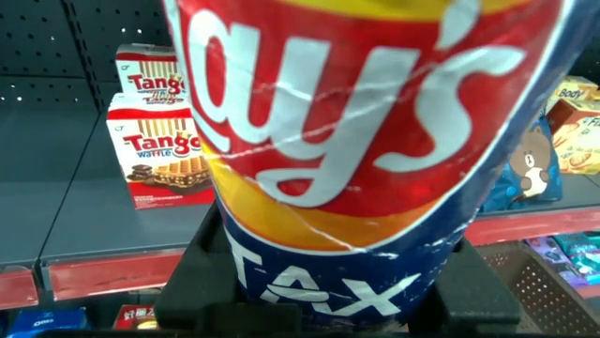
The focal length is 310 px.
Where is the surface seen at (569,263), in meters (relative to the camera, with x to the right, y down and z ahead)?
(0.718, 0.251, 0.816)

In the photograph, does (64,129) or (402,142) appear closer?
(402,142)

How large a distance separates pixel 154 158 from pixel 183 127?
0.162ft

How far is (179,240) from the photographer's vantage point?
1.127 feet

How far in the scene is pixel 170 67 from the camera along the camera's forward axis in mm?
381

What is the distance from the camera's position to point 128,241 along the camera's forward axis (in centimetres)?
33.5

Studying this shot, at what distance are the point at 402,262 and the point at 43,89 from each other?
0.566 m

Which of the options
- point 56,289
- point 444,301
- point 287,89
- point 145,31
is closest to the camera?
point 287,89

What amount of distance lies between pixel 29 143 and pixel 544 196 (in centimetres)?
71.6

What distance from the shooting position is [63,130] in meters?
0.444

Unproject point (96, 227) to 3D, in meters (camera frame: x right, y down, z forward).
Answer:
(-0.223, 0.066, 0.342)

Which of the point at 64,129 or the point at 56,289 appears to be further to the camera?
the point at 64,129

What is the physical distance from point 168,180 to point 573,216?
0.570 meters

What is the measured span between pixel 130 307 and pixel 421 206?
640mm

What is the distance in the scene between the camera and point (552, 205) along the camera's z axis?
1.498 feet

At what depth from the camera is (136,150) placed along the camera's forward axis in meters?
0.308

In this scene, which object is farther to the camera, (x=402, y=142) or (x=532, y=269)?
(x=532, y=269)

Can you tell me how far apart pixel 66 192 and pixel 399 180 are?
1.439 ft

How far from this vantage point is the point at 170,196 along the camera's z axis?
362 mm

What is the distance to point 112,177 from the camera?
39.7 centimetres

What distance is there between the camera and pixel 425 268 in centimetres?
6.4

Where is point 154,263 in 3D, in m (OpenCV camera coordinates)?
(-0.153, 0.101, 0.330)

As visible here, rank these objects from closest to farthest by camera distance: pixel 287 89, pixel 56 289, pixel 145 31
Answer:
pixel 287 89 → pixel 56 289 → pixel 145 31
